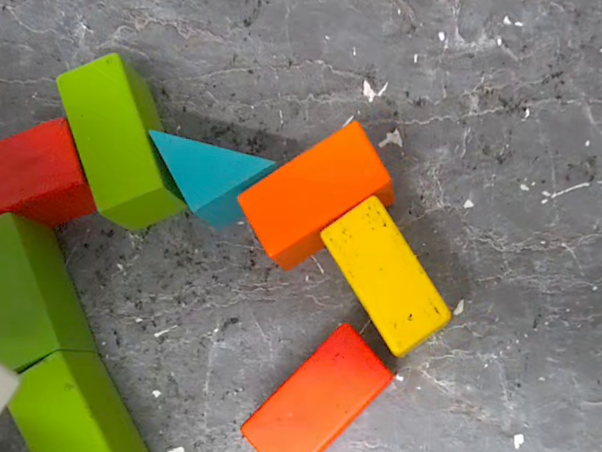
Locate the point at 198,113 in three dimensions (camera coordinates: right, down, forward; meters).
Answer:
(-0.045, -0.047, 0.299)

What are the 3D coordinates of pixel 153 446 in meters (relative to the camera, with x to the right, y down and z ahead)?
(-0.066, 0.096, 0.268)

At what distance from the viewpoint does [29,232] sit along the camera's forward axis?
280 mm

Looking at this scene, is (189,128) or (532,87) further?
(189,128)

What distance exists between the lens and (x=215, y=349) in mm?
271

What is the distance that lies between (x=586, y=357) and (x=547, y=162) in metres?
0.086

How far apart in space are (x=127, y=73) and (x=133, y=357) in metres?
0.117

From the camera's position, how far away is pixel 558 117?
0.847 ft

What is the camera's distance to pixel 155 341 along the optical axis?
27.9cm

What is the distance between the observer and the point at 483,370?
0.240m

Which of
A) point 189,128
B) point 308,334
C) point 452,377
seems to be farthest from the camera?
point 189,128

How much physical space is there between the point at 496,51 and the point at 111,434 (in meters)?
0.235

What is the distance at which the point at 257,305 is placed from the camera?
271 millimetres

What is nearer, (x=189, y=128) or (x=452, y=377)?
(x=452, y=377)

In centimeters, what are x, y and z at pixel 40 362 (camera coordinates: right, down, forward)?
(-10.5, 5.5, 25.7)

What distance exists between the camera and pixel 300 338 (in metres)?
0.263

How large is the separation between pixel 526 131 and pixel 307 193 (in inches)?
4.18

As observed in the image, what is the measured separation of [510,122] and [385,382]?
0.423 ft

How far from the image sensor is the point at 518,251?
248 millimetres

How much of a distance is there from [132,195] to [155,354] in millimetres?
68

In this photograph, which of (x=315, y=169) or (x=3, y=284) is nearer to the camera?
(x=315, y=169)

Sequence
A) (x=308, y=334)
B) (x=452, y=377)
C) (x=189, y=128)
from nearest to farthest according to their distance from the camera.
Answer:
(x=452, y=377) < (x=308, y=334) < (x=189, y=128)

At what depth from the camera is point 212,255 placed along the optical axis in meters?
0.282
